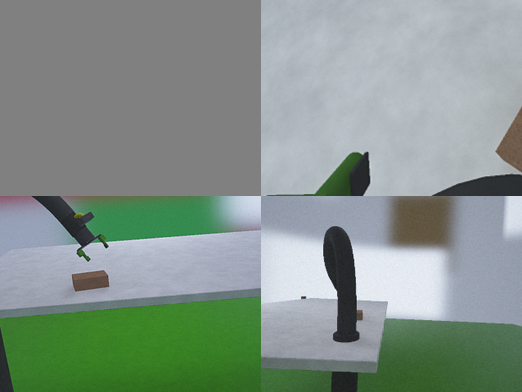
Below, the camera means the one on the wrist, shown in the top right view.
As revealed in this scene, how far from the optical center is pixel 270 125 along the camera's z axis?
1.119 feet

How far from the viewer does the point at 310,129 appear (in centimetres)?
30.9

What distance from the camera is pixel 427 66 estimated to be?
0.264 metres

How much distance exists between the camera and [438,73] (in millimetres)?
255

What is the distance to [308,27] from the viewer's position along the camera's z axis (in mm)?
383

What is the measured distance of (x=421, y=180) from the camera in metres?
0.227

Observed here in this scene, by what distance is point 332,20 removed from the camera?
0.366 m

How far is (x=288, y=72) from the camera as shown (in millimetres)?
364

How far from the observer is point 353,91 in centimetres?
30.1
